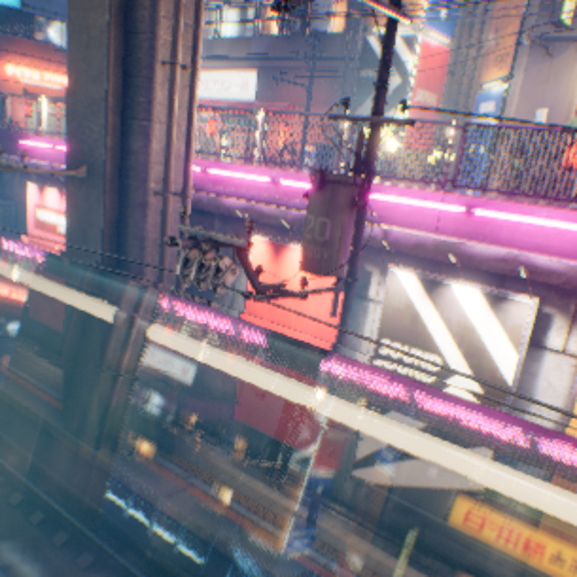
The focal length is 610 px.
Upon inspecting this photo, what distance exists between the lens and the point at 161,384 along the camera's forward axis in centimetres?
1458

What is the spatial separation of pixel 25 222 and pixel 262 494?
13.4 metres

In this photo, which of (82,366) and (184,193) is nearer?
(184,193)

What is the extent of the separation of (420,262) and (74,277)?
9.07m

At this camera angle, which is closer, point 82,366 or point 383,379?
point 383,379

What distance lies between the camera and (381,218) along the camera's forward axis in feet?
40.8

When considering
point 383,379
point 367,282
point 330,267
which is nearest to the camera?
point 383,379

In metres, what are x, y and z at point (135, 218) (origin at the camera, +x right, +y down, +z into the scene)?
(-3.33, -1.43, 13.32)

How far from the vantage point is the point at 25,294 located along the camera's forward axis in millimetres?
21591

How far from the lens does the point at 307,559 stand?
37.0ft

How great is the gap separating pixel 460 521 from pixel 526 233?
17.0ft

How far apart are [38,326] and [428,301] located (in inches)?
607

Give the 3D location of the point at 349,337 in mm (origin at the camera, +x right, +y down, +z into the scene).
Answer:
(1258, 1100, 12710)

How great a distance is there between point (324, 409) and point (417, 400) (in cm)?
34

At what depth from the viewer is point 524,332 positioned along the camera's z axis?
9750 millimetres

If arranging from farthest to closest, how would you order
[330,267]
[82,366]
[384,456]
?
[82,366] → [384,456] → [330,267]

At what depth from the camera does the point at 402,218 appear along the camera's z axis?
1215 cm

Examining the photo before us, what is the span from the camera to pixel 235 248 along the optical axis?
26.7 feet

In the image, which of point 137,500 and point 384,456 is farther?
point 137,500

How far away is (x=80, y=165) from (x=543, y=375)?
10454mm

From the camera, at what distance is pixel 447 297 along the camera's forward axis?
10542 mm

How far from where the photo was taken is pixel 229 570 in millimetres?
11499

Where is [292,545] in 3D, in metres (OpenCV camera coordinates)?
(0.07, 5.22, 11.63)
